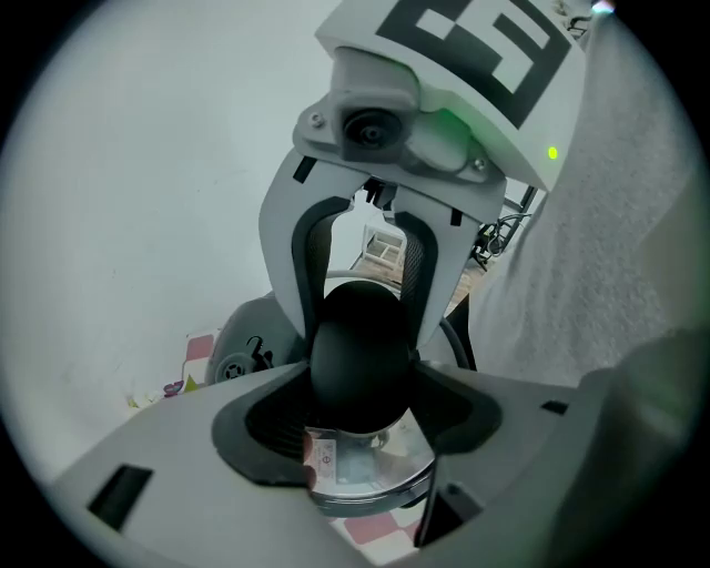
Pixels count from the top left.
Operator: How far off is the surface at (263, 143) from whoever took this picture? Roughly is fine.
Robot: 34 cm
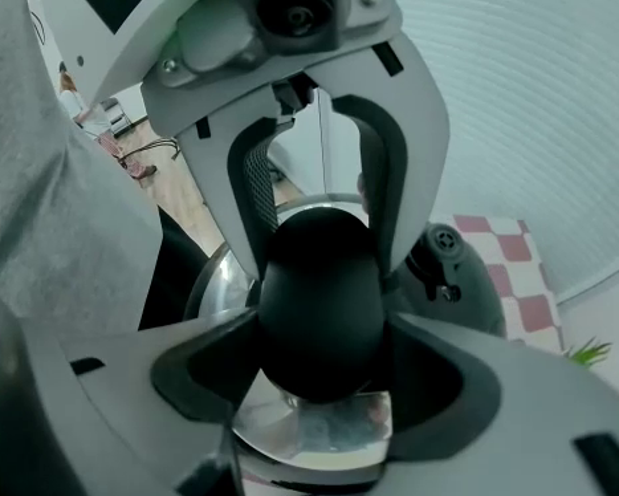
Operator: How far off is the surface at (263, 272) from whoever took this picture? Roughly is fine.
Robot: 12 cm
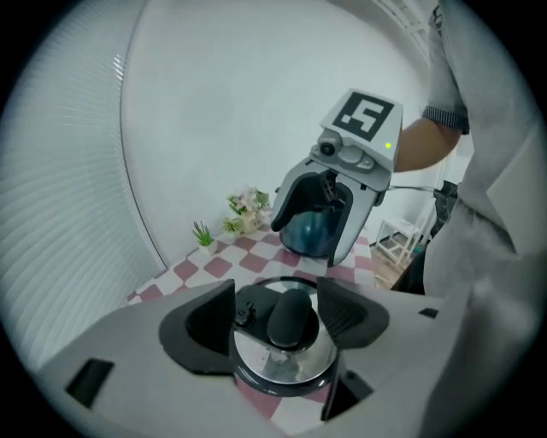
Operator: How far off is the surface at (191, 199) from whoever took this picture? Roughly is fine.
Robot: 68 cm
